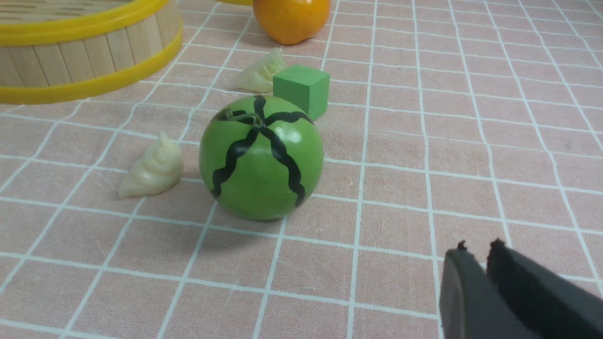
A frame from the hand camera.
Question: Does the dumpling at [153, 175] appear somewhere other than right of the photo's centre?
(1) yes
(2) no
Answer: (1) yes

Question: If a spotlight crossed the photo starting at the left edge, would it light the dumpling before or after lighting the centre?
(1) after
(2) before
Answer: (2) before

